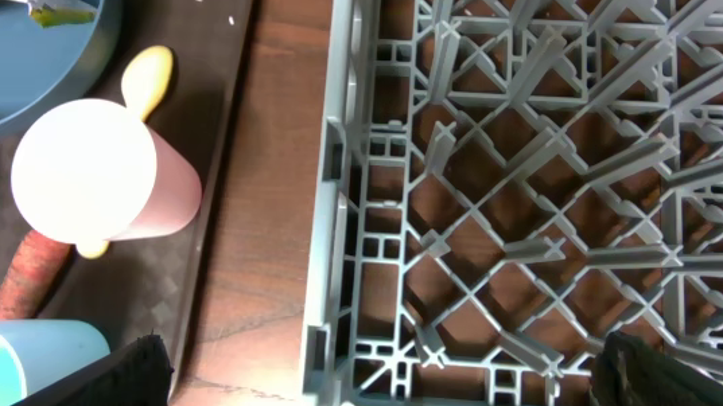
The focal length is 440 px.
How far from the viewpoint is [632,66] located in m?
0.233

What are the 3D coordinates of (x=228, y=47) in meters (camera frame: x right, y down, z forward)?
(-0.097, -0.113, 0.324)

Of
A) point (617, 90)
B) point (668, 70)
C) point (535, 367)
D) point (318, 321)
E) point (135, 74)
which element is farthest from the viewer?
point (135, 74)

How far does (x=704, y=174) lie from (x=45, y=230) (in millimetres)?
361

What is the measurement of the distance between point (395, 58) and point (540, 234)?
0.501 ft

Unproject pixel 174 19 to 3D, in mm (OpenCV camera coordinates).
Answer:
(-139, -137, 330)

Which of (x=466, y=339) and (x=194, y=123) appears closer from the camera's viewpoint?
(x=466, y=339)

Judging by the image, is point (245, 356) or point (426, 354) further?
point (245, 356)

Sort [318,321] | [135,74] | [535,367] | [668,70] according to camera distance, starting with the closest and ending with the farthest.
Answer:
[318,321] → [535,367] → [668,70] → [135,74]

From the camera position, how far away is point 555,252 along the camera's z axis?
0.646ft

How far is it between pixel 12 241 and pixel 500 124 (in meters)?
0.351

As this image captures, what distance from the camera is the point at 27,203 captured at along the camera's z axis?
22.7 cm

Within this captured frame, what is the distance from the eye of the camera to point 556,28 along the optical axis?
294mm

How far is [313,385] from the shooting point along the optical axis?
0.644 ft

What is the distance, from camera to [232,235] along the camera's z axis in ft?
1.002

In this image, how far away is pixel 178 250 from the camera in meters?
0.304

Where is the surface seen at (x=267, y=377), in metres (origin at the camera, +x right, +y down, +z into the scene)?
(-0.062, 0.116, 0.290)

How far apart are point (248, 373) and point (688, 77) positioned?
355 mm

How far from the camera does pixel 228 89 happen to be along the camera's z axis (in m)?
0.317

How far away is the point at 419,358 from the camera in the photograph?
26.3 cm

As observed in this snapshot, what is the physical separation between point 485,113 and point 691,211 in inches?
5.84

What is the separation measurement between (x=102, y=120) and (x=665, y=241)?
0.337 meters
